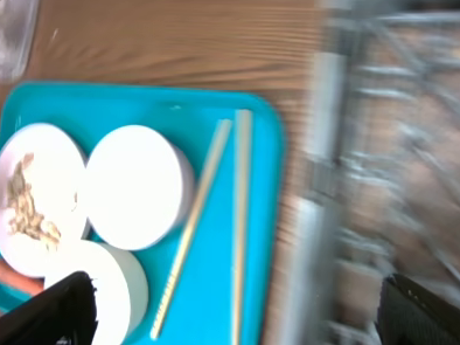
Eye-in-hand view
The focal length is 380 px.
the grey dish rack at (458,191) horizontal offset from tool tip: Right by 16.8 centimetres.
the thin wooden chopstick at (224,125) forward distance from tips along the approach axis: 28.7 centimetres.
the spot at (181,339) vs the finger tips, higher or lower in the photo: Lower.
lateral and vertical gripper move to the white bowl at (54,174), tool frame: Left by 23.0 centimetres; down by 14.9 centimetres.
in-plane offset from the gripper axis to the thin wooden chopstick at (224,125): Left by 1.3 centimetres; down by 6.2 centimetres.
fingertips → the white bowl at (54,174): 44.0 centimetres.
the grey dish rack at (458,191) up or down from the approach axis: Down.
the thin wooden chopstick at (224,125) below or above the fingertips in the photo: Above.
